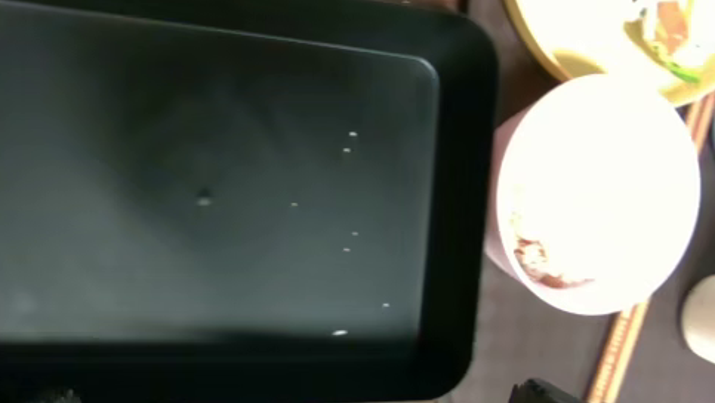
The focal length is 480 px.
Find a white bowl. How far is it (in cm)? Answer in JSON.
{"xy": [595, 169], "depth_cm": 27.3}
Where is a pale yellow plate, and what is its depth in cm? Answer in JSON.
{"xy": [560, 5], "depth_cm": 27.2}
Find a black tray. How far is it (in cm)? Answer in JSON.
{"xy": [113, 197], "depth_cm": 23.2}
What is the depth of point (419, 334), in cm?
27.6
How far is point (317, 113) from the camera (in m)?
0.250
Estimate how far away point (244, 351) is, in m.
0.254
